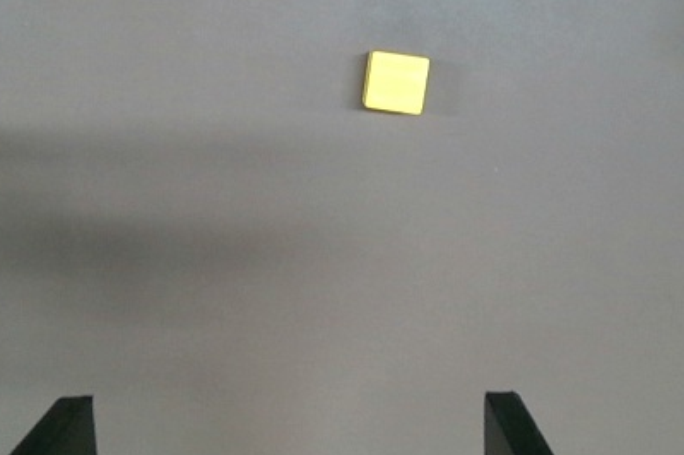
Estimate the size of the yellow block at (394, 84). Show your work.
Physical size ≈ 5.0 cm
Edge pixels: (391, 112), (399, 54)
Size in pixels = √((399 − 391)² + (112 − 54)²) = 59 px
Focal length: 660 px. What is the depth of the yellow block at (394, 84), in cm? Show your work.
Distance = focal length × physical size ÷ size in pixels = 660 × 5.0 ÷ 59 = 55.9 cm
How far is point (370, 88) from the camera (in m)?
0.579
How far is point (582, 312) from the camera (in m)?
0.661
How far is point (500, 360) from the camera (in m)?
0.671
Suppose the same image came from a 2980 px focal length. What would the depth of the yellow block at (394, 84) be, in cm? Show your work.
Distance = focal length × physical size ÷ size in pixels = 2980 × 5.0 ÷ 59 = 252.5 cm
